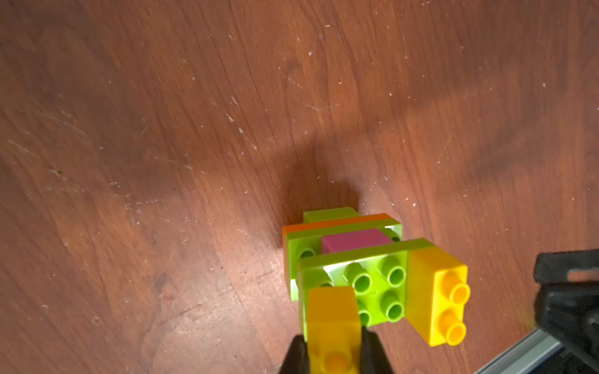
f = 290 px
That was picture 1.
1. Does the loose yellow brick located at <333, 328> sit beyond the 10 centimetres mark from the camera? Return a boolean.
false
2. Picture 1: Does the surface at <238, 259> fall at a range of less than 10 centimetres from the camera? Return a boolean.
false
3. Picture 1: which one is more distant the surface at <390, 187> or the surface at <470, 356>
the surface at <470, 356>
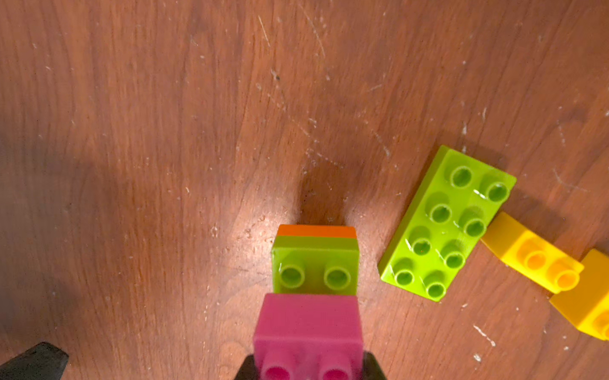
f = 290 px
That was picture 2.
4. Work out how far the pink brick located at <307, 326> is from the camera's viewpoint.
about 8.0 centimetres
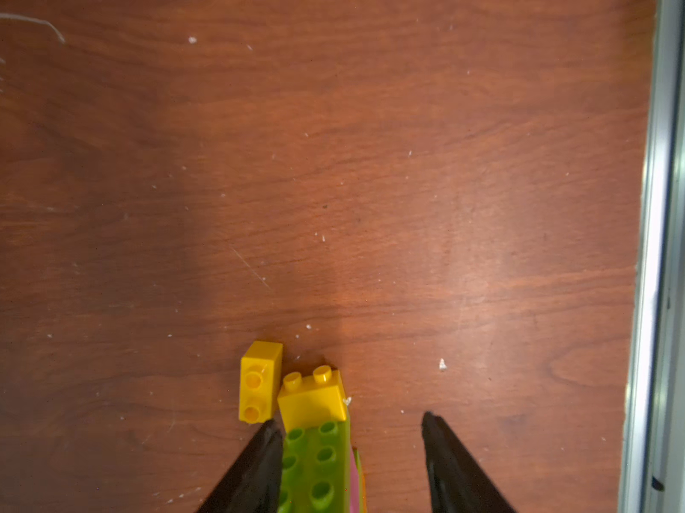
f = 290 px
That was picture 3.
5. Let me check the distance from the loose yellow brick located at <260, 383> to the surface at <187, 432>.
about 7.0 centimetres
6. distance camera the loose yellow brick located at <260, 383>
about 14.0 centimetres
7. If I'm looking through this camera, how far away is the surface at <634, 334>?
about 15.6 centimetres
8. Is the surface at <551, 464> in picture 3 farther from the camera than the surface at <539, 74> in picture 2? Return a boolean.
true
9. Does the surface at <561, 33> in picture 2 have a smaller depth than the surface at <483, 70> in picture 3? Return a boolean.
true
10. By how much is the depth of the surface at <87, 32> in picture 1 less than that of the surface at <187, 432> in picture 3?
2.6 centimetres
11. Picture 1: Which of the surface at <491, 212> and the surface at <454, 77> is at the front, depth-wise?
the surface at <454, 77>
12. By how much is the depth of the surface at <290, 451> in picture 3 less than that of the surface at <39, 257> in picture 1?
4.3 centimetres
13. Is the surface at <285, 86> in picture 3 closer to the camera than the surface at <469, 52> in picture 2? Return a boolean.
false
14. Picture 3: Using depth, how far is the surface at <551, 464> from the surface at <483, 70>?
about 21.2 centimetres
